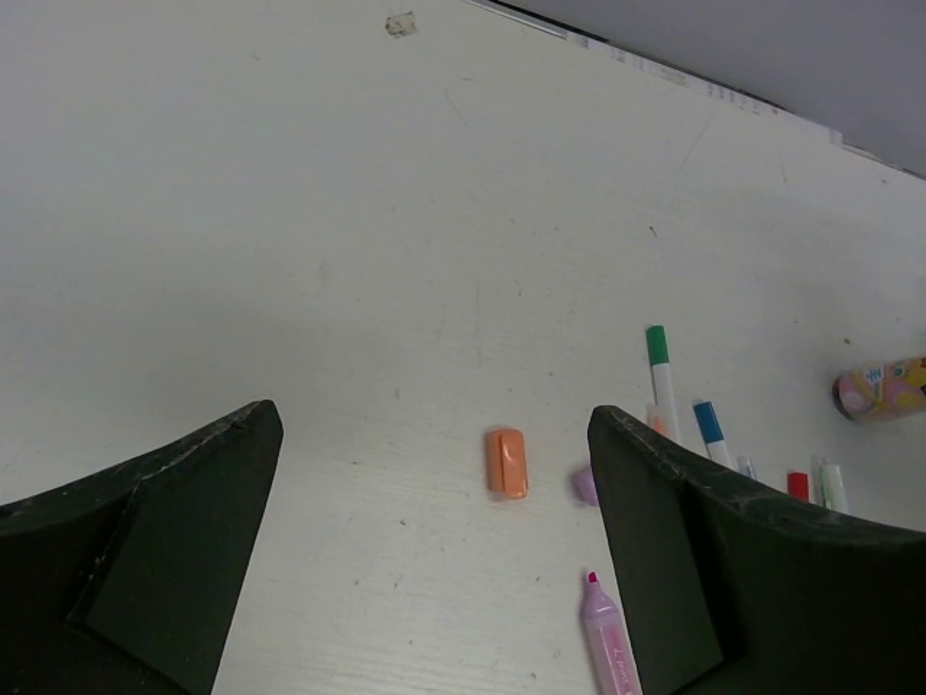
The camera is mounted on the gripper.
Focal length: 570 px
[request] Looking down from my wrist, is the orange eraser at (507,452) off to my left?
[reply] No
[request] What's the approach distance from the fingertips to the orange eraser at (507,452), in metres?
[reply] 0.101 m.
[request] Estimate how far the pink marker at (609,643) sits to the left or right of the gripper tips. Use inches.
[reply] Estimate: 4.1 in right.
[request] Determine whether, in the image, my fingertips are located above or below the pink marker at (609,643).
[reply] In the image, the fingertips are above the pink marker at (609,643).
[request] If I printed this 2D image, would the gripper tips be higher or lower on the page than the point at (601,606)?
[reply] In the 2D image, the gripper tips appear higher than the point at (601,606).
